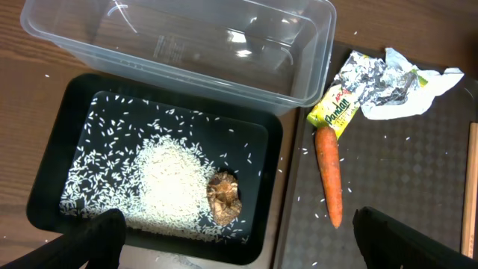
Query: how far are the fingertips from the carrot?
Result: 25.6 centimetres.
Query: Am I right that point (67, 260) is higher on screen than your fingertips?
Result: No.
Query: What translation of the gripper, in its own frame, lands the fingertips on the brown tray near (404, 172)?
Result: 24.0 centimetres to the right, 13.2 centimetres down, 22.3 centimetres forward.
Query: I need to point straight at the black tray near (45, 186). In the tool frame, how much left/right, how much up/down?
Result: 22.9 centimetres to the left, 10.6 centimetres down.
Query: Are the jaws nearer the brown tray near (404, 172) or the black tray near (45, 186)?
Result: The black tray.
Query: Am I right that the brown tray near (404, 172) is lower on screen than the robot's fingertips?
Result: No.
